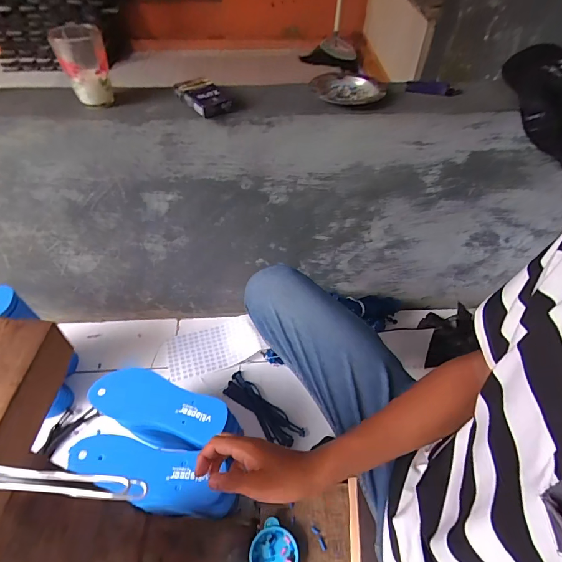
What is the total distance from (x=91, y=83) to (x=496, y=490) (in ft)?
2.151

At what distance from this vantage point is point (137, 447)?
0.554m

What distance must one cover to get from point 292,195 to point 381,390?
1.186 ft

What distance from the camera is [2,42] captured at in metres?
1.591

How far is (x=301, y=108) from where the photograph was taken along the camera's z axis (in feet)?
1.704

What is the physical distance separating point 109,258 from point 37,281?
0.624 feet

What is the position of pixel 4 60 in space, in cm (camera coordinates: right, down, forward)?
(-131.1, -104.3, 166.3)

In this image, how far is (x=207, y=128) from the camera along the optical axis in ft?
1.731

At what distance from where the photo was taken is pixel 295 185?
621 mm

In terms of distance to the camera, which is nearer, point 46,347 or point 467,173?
point 46,347

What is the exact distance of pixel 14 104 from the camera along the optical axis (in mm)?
535

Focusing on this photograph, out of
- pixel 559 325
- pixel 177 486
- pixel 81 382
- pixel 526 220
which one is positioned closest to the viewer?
pixel 559 325

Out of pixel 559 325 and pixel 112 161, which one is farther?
pixel 112 161

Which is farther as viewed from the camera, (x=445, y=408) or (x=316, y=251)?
(x=316, y=251)

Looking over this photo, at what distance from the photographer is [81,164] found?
0.575 meters

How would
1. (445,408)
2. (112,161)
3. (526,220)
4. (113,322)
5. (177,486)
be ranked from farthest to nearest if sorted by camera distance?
(113,322), (526,220), (112,161), (177,486), (445,408)

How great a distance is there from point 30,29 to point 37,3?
0.511ft

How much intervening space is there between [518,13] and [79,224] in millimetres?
1098

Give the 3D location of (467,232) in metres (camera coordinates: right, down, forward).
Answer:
(0.383, -0.100, 0.720)

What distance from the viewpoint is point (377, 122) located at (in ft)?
1.762

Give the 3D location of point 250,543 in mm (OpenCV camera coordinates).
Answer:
(-46, 392, 524)

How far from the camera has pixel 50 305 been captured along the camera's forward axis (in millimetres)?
838

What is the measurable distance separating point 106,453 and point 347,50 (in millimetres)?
1999
